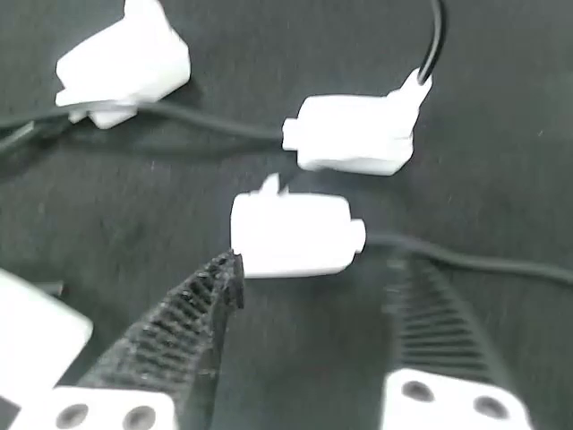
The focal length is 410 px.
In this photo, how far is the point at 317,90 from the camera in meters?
0.200

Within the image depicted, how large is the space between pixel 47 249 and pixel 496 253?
20.1 centimetres

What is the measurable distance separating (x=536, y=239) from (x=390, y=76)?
109 mm

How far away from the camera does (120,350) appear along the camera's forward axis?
0.087 m

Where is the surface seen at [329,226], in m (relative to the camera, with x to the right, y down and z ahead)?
(0.019, 0.007, 0.164)

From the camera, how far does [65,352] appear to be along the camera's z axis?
14.1cm

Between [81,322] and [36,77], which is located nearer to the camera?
[81,322]

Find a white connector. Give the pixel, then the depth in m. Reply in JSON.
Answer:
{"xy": [295, 236], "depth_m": 0.161}

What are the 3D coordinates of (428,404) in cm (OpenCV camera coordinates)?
(2.6, 3.5, 7.3)

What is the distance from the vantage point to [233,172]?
18.5 cm

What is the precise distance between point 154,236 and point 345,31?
0.140 m

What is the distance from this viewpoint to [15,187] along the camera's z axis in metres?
0.169

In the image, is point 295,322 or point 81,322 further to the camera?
point 295,322

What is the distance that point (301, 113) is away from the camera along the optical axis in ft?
0.599

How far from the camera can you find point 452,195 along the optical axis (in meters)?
0.199

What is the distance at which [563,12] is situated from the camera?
23.7 centimetres

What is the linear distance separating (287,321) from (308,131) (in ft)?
0.272

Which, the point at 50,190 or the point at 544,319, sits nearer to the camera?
the point at 50,190
